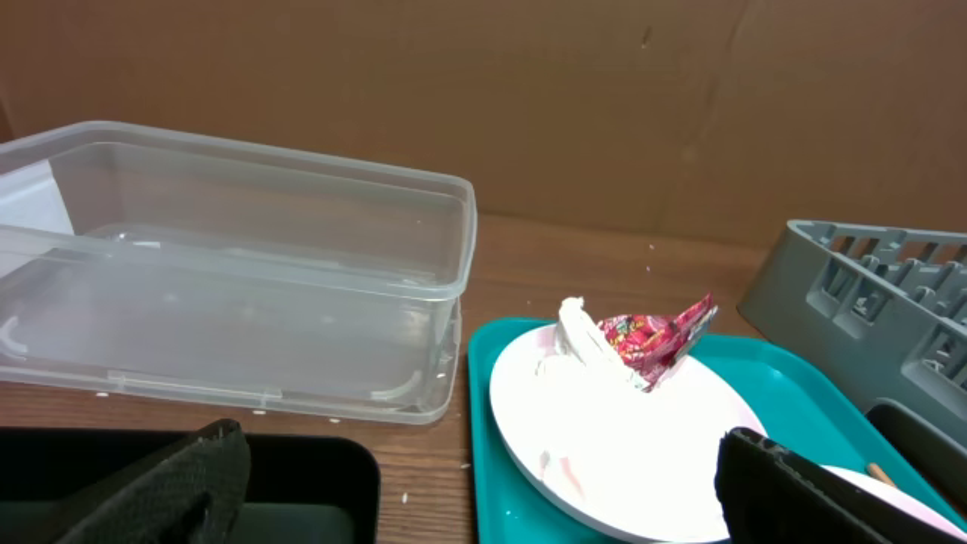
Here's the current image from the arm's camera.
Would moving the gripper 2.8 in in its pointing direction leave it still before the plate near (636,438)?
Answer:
Yep.
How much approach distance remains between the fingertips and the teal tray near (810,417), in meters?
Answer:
0.221 m.
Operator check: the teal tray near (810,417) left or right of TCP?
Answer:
Right.
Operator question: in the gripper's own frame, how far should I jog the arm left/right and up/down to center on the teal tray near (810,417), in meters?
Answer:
Right 0.255 m / down 0.196 m.
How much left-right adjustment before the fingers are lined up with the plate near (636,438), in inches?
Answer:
Right 4.0 in.
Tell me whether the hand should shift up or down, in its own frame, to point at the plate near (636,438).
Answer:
Down.
